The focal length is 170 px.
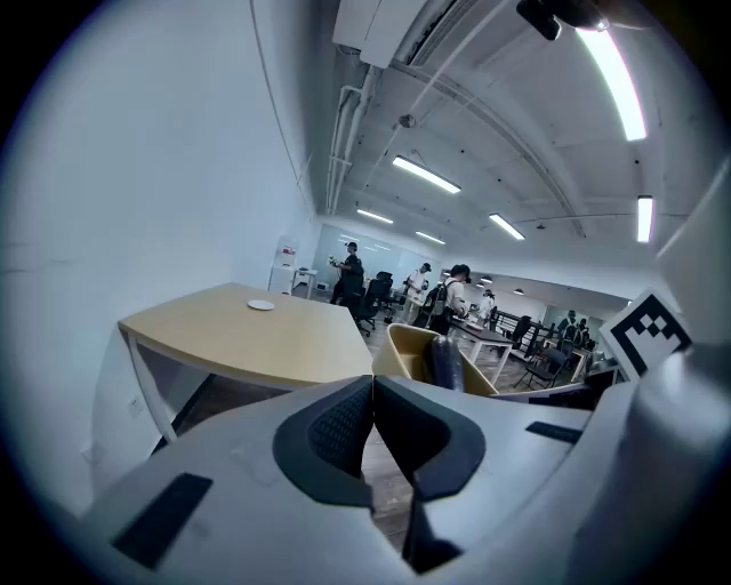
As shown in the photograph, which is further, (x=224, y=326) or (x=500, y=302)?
(x=500, y=302)

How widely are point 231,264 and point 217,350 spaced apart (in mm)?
967

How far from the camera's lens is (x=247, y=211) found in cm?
112.3

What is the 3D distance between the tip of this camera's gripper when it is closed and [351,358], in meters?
0.594

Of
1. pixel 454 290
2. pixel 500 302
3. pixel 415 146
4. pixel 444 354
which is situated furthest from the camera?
pixel 500 302

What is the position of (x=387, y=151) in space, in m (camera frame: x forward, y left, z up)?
(2.846, -0.391, 2.785)

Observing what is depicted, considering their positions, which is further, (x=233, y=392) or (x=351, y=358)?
(x=233, y=392)

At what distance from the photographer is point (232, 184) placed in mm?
808

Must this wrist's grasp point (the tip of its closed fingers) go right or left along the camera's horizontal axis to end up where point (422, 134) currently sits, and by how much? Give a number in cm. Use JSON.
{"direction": "right", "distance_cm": 86.9}

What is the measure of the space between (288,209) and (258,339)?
87.12 inches

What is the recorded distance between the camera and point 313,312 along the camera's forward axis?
3.543ft

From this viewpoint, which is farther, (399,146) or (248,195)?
(399,146)

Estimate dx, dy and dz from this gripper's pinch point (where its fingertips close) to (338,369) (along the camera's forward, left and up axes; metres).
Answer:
(0.450, 0.108, -0.213)

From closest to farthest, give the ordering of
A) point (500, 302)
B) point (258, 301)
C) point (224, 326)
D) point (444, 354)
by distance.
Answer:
point (444, 354) → point (224, 326) → point (258, 301) → point (500, 302)

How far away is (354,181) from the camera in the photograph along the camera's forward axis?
14.338 feet

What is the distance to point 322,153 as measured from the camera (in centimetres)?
279.9

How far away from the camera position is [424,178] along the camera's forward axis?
3413mm

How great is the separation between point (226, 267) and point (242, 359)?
0.973 metres

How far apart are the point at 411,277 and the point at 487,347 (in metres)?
2.669

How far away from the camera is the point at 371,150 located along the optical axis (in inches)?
115.52

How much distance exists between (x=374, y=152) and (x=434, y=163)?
124.8 cm

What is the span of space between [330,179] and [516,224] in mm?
4619

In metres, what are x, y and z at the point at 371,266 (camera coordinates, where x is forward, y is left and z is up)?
(5.458, -0.124, 0.815)

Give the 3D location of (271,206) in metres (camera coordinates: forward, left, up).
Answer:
(1.561, 1.009, 0.901)

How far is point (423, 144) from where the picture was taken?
2.378 m

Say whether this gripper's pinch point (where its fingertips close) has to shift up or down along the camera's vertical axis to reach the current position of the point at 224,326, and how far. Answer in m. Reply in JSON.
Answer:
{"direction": "down", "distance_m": 0.082}

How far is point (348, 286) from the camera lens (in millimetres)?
2810
